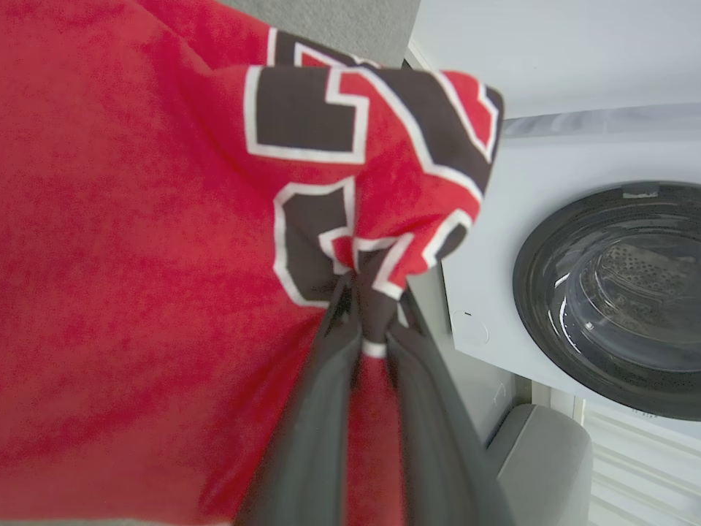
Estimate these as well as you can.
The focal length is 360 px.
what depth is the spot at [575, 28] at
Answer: That's 51.8 centimetres.
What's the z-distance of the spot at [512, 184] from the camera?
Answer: Looks like 61.4 centimetres.
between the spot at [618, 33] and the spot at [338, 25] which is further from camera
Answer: The more distant is the spot at [618, 33].
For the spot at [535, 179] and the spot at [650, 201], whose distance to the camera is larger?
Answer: The spot at [535, 179] is further.
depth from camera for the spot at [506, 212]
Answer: It's roughly 63.2 centimetres from the lens.
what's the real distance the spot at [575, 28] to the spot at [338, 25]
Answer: Estimated: 54.5 centimetres.
